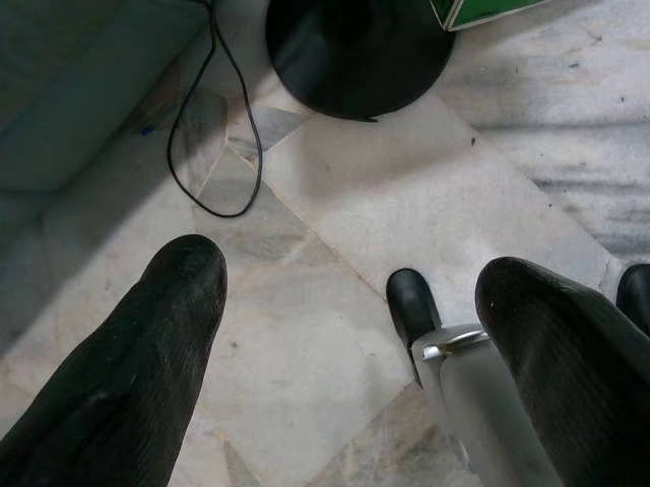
depth of pixel (x=24, y=345)
A) 28.3 inches
B) 52.5 inches
A
distance from camera to pixel (x=510, y=67)?
A) 17.4 inches
B) 35.0 inches
C) 49.5 inches
D) 24.7 inches
D
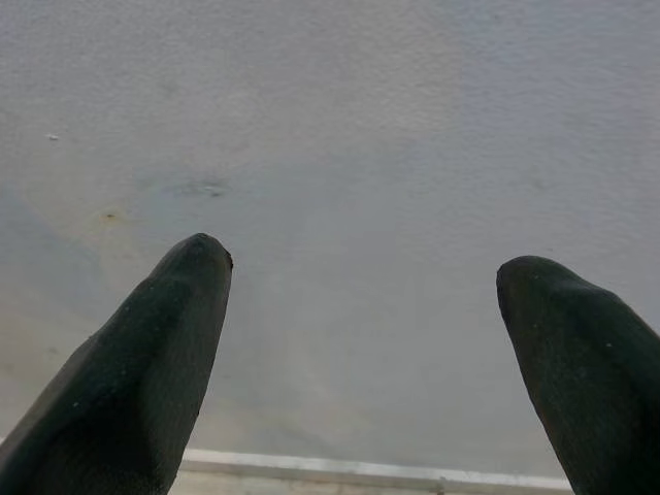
depth of pixel (x=136, y=344)
A) 3.6 inches
B) 2.4 inches
C) 5.4 inches
D) 8.0 inches
B
distance from camera to pixel (x=496, y=28)?
A) 4.3 inches
B) 7.4 inches
B
